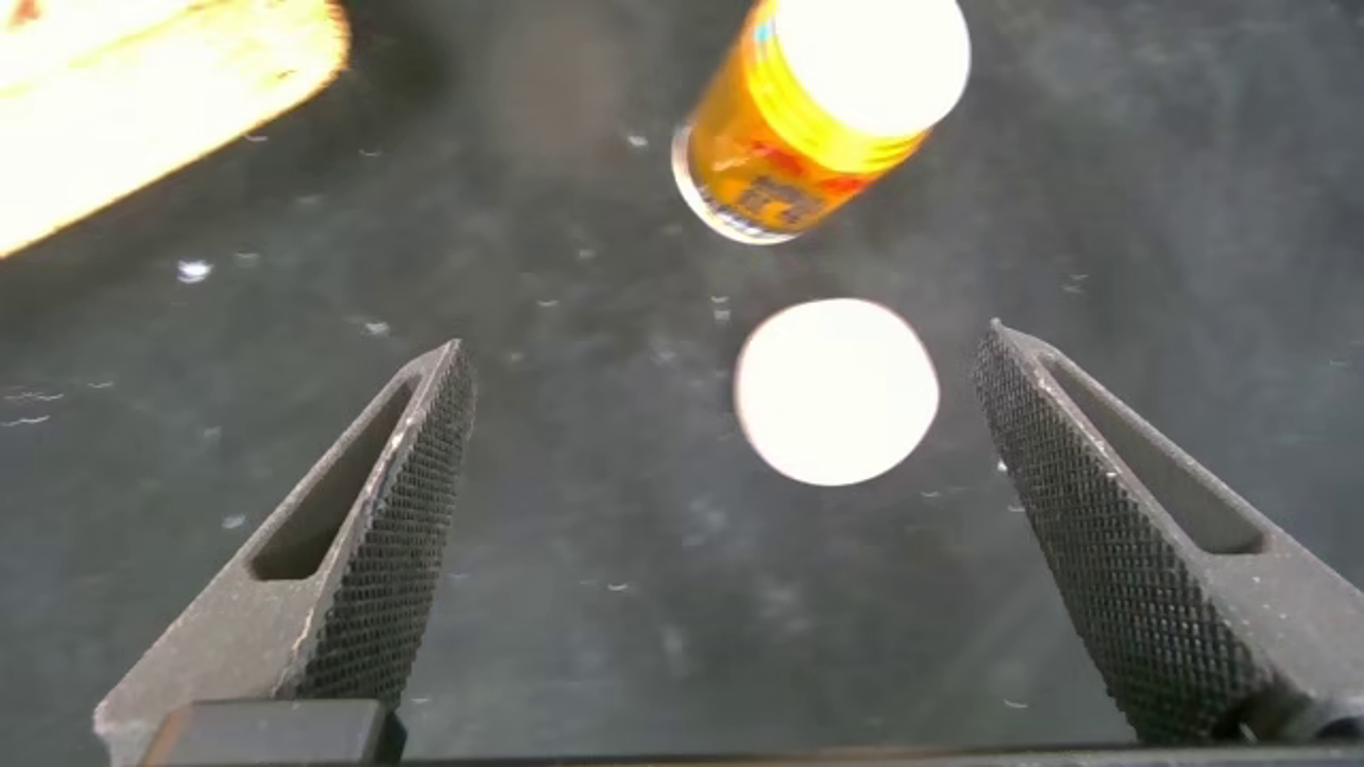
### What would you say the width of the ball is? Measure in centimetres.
7.4 cm

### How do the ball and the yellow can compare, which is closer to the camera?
The yellow can

